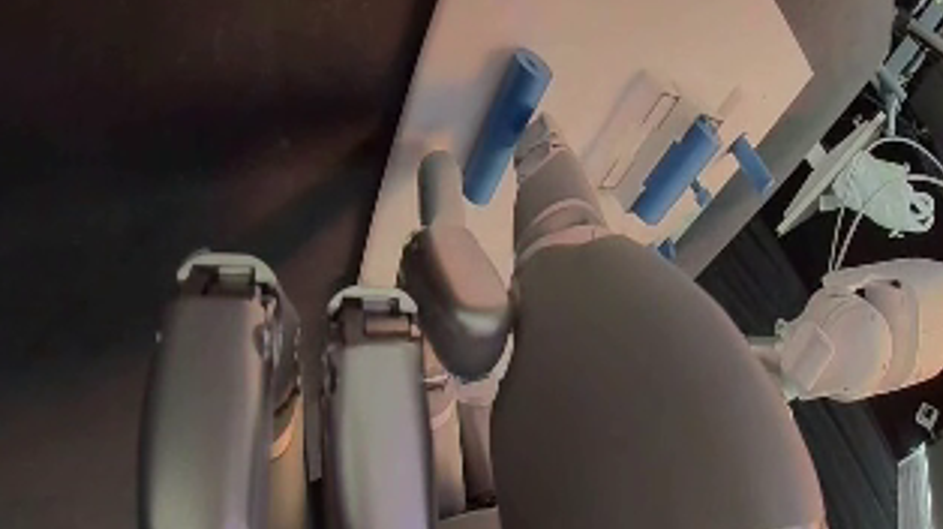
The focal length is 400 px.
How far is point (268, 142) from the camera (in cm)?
10.2
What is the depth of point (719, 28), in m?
0.181
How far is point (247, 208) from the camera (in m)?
0.112
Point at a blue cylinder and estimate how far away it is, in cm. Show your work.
Pixel: (686, 157)
Endpoints: (640, 214), (715, 124)
Span in the image = √((715 - 640)² + (214 - 124)²) = 117 px
True span ≈ 5.9 cm
Distance from the camera = focal length · true span / span in the image = 400 · 5.9 / 117 = 20.2 cm
